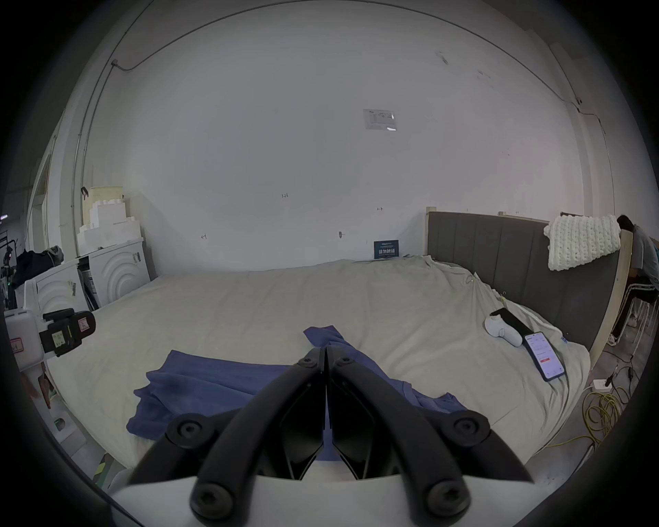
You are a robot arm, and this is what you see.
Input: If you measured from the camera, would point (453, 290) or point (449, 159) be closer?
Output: point (453, 290)
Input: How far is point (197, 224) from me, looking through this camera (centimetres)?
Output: 118.9 centimetres
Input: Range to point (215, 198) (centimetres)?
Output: 115.2 centimetres
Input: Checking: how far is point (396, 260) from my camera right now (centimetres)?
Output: 114.8 centimetres
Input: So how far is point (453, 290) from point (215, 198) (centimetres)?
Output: 146.9 centimetres
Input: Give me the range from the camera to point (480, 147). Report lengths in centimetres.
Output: 107.7 centimetres
